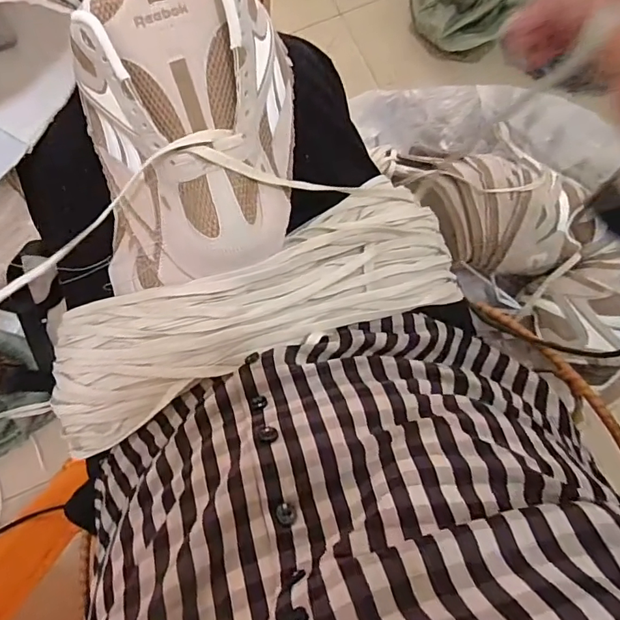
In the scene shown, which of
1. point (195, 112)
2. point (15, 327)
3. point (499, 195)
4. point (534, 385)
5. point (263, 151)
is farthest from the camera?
point (15, 327)

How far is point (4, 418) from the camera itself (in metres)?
0.748

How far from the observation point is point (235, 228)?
1.057ft

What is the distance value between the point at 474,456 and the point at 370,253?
17.3 centimetres

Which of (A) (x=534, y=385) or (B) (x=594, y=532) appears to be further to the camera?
(A) (x=534, y=385)

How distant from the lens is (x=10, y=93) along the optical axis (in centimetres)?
36.5

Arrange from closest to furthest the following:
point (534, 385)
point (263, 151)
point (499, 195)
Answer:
point (263, 151) < point (534, 385) < point (499, 195)

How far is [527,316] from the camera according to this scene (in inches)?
25.43

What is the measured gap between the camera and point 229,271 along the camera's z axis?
0.333 m

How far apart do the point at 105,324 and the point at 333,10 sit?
872 millimetres

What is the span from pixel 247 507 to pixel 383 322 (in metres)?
0.184

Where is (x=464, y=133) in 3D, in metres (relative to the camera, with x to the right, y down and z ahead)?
(0.243, -0.293, 0.789)

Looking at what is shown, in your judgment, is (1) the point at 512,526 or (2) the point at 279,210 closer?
(1) the point at 512,526

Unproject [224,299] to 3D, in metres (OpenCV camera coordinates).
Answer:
(-0.065, -0.010, 0.347)

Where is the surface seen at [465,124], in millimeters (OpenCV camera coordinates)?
(243, -304, 777)

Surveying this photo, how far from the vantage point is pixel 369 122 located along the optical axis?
34.17 inches

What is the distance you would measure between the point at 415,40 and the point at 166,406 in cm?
88.8

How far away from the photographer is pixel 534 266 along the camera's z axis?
2.124 ft

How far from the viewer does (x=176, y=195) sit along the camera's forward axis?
12.85 inches

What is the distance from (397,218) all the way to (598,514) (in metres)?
0.250

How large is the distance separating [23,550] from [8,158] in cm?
40.6

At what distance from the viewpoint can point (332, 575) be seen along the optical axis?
0.225 meters

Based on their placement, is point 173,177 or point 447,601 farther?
point 173,177
